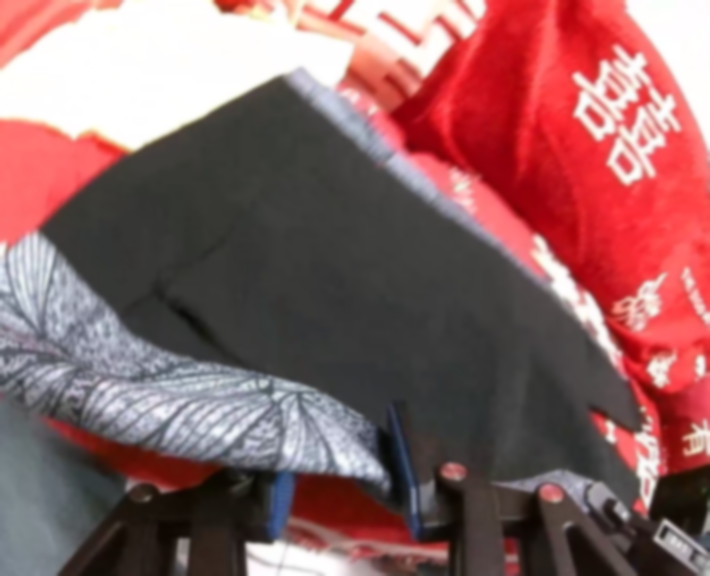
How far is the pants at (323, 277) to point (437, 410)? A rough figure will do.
roughly 111 millimeters
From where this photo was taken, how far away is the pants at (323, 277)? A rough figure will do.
roughly 181 millimeters
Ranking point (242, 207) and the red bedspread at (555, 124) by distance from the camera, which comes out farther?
the red bedspread at (555, 124)
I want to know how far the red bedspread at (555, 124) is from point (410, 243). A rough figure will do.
roughly 424 millimeters
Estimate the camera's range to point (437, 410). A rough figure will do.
roughly 195 millimeters
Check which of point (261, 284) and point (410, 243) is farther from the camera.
point (410, 243)
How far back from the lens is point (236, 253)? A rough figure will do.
roughly 156 millimeters
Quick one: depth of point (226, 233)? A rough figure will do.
roughly 158 millimeters
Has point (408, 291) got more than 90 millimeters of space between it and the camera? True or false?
true
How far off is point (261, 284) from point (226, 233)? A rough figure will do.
roughly 34 millimeters
